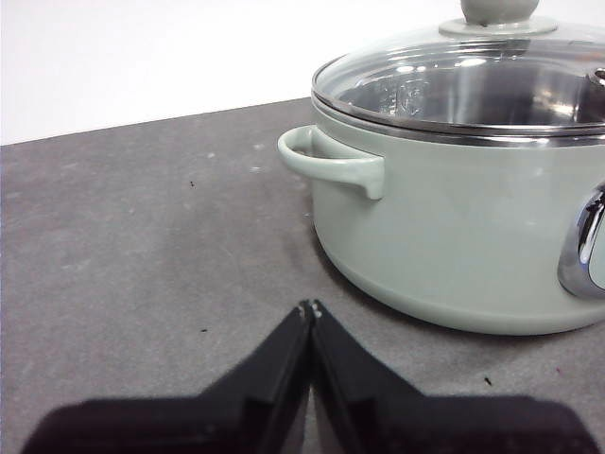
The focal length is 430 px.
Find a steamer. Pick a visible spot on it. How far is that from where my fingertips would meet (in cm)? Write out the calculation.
Where the fingertips would meet: pixel (309, 314), depth: about 13.3 cm
Steamer: pixel (454, 227), depth: about 21.4 cm
Forward = object depth - fingertip depth = 21.4 - 13.3 = 8.1 cm
Right of the fingertips: about 7.2 cm
Down from the fingertips: about -2.7 cm
Distance = sqrt(forward^2 + right^2 + down^2) = sqrt(8.1^2 + 7.2^2 + (-2.7)^2) = 11.2 cm
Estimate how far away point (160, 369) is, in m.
0.271
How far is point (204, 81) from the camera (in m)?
0.726
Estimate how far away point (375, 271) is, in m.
0.261
